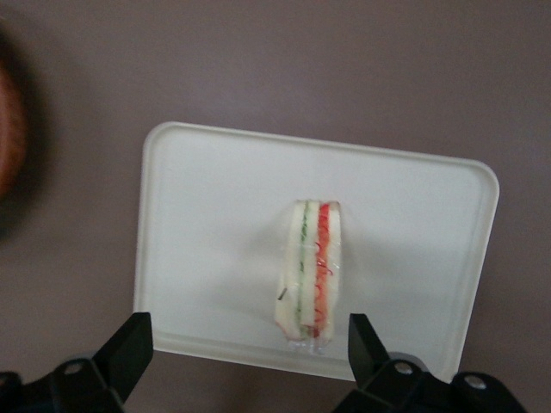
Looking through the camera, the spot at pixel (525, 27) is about 32.9 centimeters away.
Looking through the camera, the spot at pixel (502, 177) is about 34.9 centimeters away.
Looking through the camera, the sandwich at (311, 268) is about 31.9 centimeters away.
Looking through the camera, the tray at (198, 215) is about 37.5 centimeters away.
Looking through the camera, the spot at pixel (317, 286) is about 31.0 centimeters away.
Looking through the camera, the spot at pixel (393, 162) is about 35.3 centimeters away.
